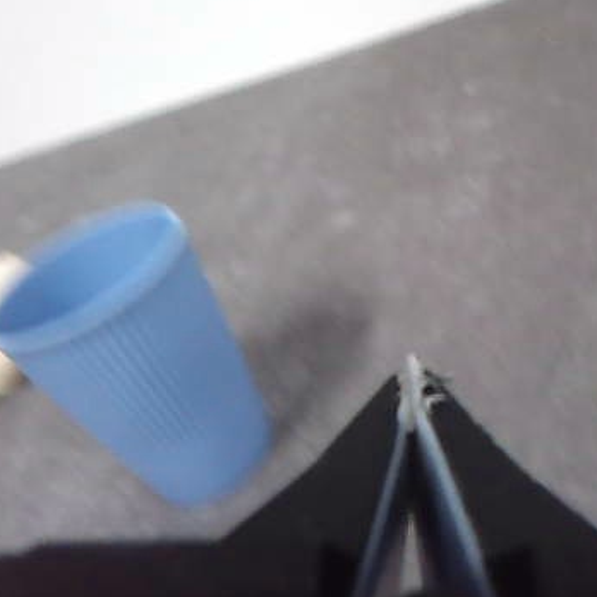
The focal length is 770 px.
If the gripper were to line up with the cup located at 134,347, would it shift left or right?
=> left
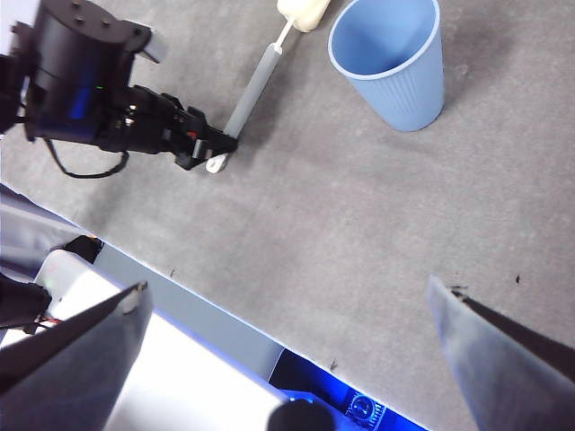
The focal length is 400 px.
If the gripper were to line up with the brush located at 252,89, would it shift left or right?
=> left
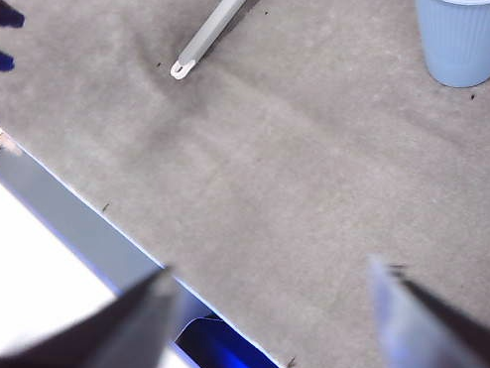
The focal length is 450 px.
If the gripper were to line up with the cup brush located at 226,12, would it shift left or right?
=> left
